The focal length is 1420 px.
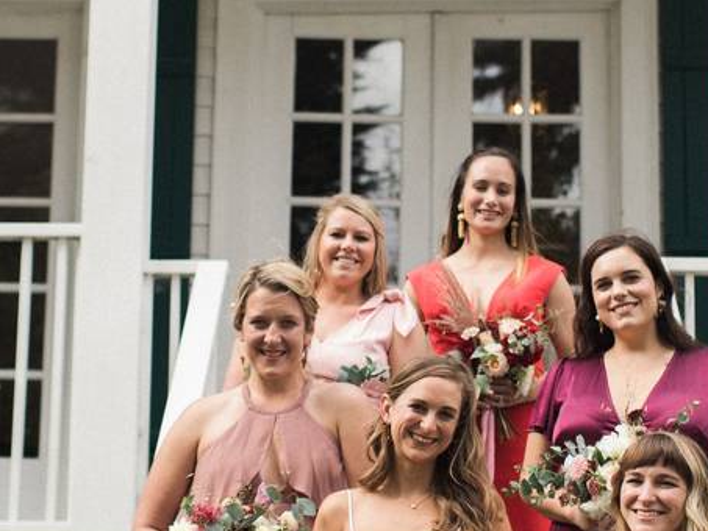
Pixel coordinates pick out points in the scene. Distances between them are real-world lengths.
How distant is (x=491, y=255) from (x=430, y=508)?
1.23 m

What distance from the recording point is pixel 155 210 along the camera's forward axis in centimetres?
654

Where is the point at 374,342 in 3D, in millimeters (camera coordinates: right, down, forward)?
(55, 209, 3840)

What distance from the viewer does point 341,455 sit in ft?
10.8

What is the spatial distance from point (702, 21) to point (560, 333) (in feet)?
10.2

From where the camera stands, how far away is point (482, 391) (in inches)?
149

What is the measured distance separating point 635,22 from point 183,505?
168 inches

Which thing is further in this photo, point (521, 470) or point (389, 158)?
point (389, 158)

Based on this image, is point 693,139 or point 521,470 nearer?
point 521,470

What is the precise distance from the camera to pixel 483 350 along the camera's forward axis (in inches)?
151

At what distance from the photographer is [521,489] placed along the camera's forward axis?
3349 mm

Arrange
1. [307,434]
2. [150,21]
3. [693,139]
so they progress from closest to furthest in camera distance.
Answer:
[307,434] < [150,21] < [693,139]

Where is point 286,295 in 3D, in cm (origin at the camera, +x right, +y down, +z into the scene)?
(-15, 7, 325)

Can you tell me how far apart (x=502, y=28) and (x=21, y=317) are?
9.24 feet

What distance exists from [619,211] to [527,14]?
3.45 feet

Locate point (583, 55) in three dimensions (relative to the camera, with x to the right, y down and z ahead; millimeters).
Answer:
(1095, -999, 6818)

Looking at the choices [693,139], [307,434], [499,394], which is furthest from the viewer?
[693,139]

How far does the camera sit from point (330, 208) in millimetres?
3992

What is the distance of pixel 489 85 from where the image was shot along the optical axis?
22.4 feet

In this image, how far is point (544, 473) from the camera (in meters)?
3.35

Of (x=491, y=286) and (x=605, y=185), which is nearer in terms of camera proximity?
(x=491, y=286)

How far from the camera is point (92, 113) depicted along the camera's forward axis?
5.07 m

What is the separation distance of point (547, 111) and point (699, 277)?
3.55ft
